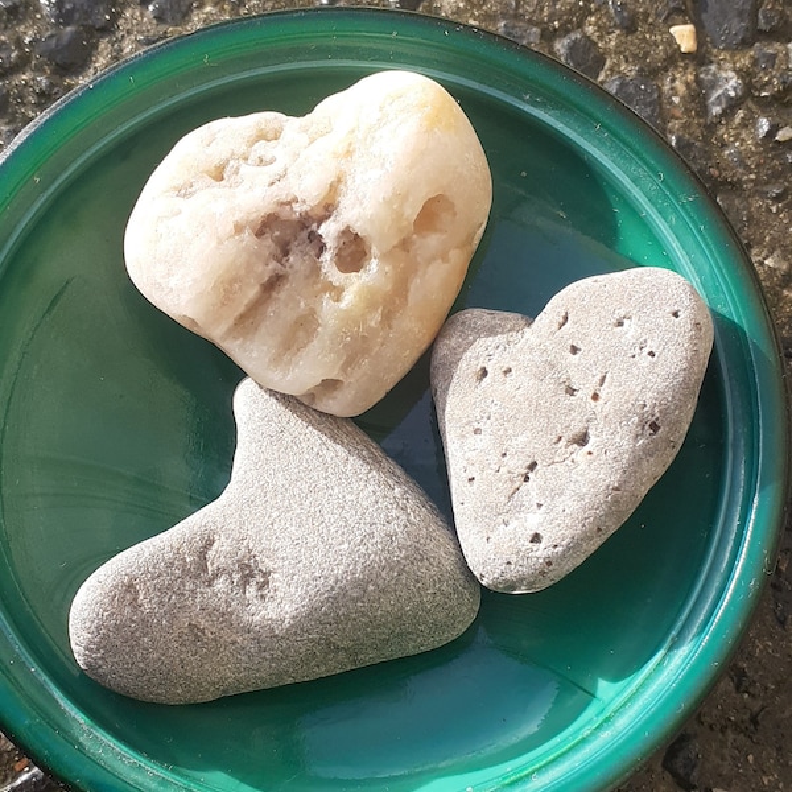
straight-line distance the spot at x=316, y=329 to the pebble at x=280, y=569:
3.3cm.
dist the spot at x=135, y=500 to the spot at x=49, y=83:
7.4cm.
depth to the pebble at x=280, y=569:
22.3cm.
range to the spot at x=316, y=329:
22.1cm.
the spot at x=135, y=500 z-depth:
23.1cm.
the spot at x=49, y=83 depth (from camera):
26.1cm.
